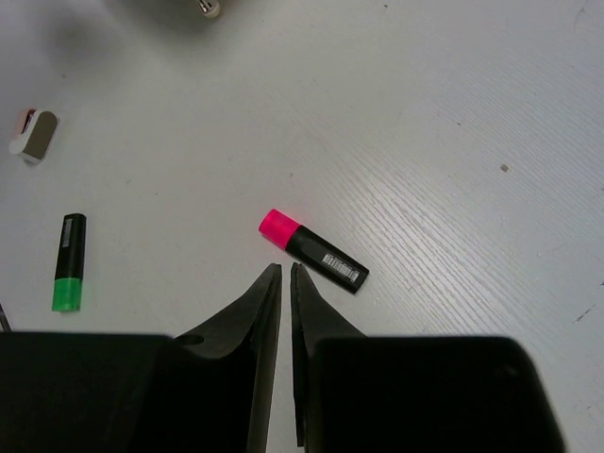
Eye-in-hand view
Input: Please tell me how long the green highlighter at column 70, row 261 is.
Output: around 105 mm
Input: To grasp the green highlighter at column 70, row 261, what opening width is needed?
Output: Probably around 26 mm.
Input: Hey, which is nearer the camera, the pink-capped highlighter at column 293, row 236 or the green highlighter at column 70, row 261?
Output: The pink-capped highlighter is in front.
